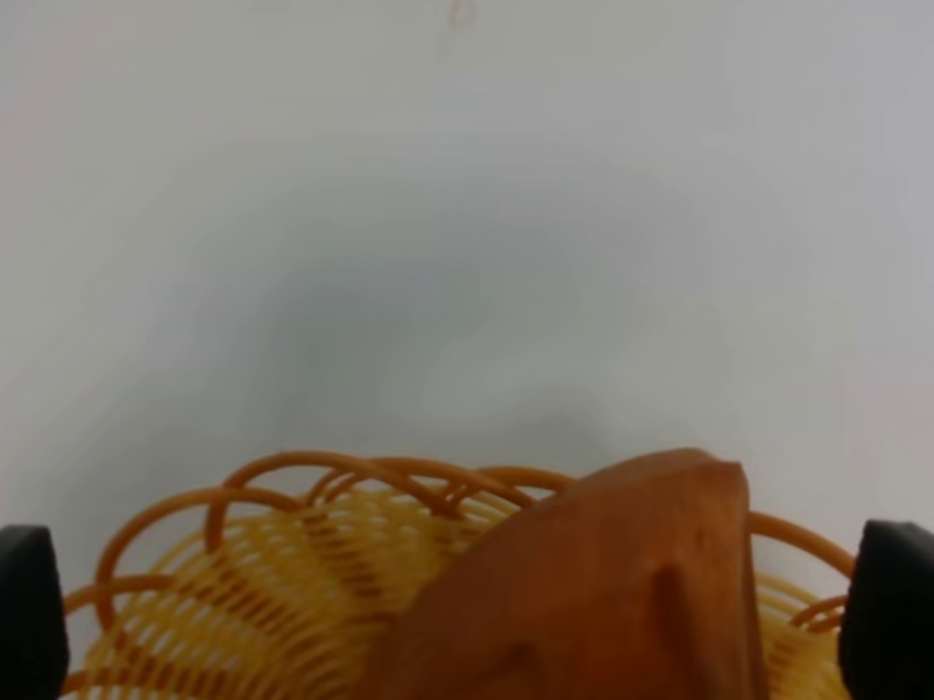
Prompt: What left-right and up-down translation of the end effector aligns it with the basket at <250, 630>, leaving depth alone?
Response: Left: 43 millimeters, down: 57 millimeters

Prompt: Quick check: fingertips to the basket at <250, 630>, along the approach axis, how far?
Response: 68 millimeters

